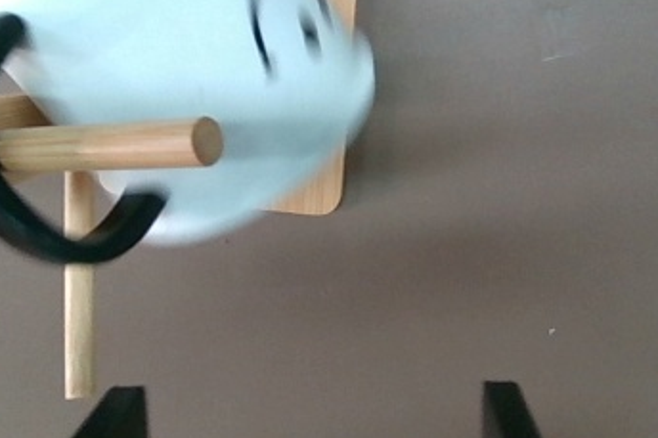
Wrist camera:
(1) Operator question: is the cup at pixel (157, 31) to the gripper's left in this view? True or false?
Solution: True
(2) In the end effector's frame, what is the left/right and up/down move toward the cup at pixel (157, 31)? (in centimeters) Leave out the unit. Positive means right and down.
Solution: [-4.1, -8.6]
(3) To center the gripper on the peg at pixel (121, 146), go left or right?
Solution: left
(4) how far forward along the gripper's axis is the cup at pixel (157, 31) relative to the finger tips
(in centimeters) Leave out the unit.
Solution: 2.7
